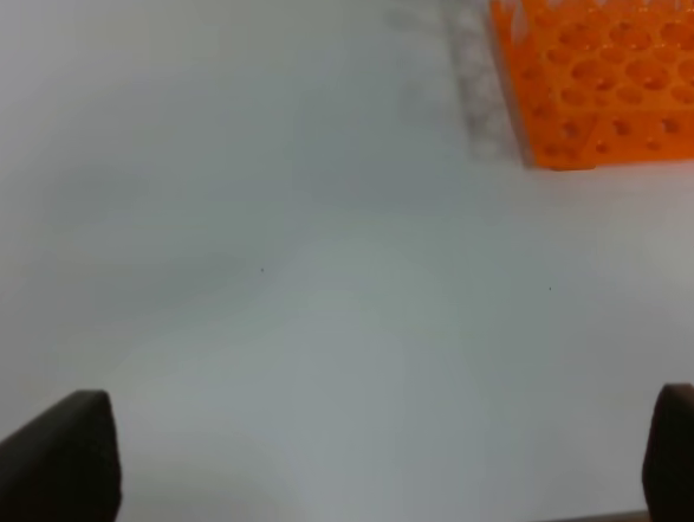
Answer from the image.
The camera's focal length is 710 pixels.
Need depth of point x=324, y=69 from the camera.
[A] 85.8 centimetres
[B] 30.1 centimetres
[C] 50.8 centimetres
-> [C]
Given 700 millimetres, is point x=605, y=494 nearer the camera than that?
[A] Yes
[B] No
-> [A]
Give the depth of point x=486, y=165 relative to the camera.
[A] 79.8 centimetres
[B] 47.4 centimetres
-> [B]
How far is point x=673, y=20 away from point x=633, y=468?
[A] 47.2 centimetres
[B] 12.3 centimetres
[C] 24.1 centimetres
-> [A]
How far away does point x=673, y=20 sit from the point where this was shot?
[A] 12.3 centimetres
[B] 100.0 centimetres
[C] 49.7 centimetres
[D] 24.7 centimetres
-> [C]
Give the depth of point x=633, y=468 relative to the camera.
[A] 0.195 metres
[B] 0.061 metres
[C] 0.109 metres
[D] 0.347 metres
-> [C]
